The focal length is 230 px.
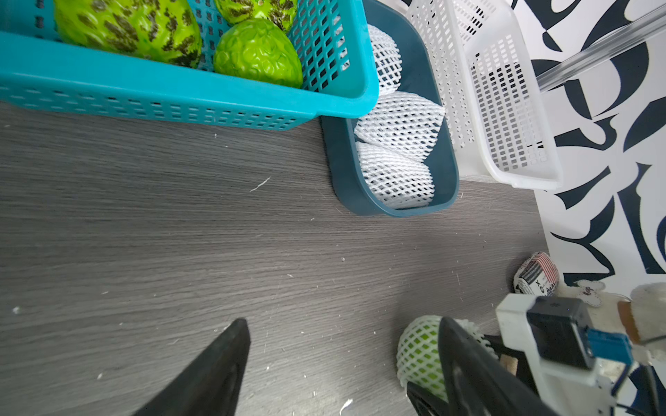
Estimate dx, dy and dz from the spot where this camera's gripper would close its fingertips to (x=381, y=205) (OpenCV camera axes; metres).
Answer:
(0.038, -0.046, 0.115)

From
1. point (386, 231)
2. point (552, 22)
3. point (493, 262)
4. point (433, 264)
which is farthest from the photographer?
point (552, 22)

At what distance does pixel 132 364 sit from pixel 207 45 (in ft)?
0.814

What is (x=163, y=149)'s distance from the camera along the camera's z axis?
187 millimetres

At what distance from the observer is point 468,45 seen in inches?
19.51

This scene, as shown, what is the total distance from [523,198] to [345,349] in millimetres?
554

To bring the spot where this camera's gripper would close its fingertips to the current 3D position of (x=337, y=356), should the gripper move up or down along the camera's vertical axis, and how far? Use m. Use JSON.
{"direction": "down", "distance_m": 0.091}

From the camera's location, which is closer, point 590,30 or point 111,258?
point 111,258

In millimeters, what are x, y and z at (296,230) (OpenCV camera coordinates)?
(-43, 28, 232)

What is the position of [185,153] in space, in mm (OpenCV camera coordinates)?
(-129, -37, 195)

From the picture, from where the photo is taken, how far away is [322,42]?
216 millimetres

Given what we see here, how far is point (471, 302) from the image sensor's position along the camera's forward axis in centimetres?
35.5

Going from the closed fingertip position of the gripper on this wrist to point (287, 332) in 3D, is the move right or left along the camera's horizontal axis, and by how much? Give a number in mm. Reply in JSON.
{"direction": "left", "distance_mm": 46}

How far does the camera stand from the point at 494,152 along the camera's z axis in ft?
1.519

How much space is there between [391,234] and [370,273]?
0.058 metres

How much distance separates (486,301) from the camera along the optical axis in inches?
14.79

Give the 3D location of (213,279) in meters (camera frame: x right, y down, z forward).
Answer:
(-0.100, 0.059, 0.186)

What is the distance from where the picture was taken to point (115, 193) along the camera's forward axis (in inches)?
6.53

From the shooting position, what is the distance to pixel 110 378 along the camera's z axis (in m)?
0.145

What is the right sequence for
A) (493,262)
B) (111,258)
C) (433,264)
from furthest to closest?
(493,262), (433,264), (111,258)

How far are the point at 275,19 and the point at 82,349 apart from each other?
10.65 inches

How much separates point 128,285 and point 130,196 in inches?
2.31

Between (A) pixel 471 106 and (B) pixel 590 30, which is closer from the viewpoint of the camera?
(A) pixel 471 106

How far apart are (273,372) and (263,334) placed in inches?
1.17

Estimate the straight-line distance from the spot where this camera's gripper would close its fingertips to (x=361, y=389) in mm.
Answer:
187

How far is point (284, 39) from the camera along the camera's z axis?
0.633 feet

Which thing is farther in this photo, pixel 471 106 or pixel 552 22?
pixel 552 22
